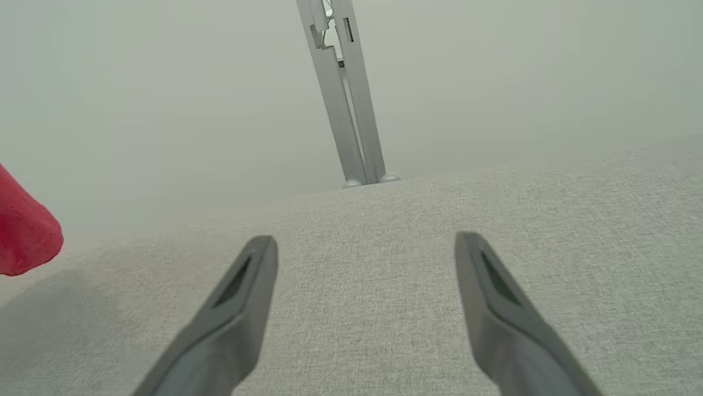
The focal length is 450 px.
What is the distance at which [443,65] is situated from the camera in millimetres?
679

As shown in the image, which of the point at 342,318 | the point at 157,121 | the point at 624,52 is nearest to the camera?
the point at 342,318

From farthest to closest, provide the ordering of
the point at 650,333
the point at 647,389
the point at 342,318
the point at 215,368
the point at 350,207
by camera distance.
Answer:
the point at 350,207 → the point at 342,318 → the point at 650,333 → the point at 647,389 → the point at 215,368

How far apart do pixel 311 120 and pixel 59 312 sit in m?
0.478

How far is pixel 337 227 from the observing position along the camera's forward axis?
0.392 meters

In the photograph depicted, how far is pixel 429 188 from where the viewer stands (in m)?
0.426

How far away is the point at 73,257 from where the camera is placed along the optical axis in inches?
18.46

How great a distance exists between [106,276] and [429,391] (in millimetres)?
326

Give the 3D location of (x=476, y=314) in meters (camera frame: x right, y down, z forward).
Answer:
(0.025, 0.024, 0.089)

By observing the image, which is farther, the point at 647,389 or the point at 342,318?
the point at 342,318

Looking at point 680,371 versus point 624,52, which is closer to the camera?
point 680,371

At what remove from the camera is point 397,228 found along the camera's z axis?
36.6 cm

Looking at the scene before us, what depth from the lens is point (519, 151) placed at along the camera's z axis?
724mm

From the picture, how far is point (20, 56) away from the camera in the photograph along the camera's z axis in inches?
30.07

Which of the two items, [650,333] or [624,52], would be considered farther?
[624,52]

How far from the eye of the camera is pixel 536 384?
69mm

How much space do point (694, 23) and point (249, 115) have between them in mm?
667

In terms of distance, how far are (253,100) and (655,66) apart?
60.9cm

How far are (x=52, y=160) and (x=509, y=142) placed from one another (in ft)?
2.780

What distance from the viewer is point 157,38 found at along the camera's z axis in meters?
0.717

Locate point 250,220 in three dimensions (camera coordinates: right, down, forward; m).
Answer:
(-0.101, 0.023, 0.445)

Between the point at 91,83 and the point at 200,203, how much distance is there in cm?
27.8

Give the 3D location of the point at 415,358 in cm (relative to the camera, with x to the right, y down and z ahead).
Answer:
(3.6, 9.0, 24.5)
